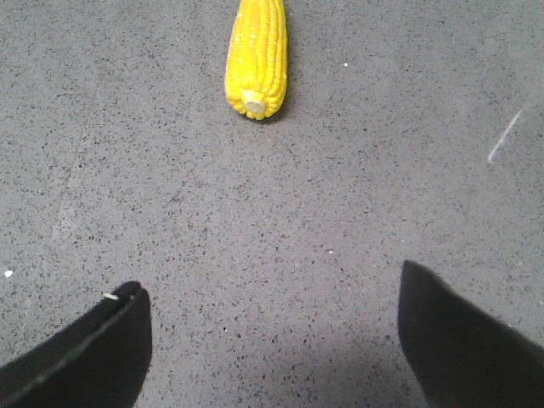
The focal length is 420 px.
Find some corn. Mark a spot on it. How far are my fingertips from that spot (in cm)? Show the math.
Where the fingertips would meet: pixel (280, 308), depth: about 11.7 cm
Corn: pixel (256, 58), depth: about 33.8 cm
Ahead = object depth - fingertip depth = 33.8 - 11.7 = 22.1 cm
Right of the fingertips: about -1.4 cm
Down from the fingertips: about -14.1 cm
Straight-line distance = sqrt(ahead^2 + right^2 + down^2) = sqrt(22.1^2 + (-1.4)^2 + (-14.1)^2) = 26.3 cm
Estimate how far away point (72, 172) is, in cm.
33.0
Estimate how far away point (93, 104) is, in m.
0.37
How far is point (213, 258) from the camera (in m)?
0.29
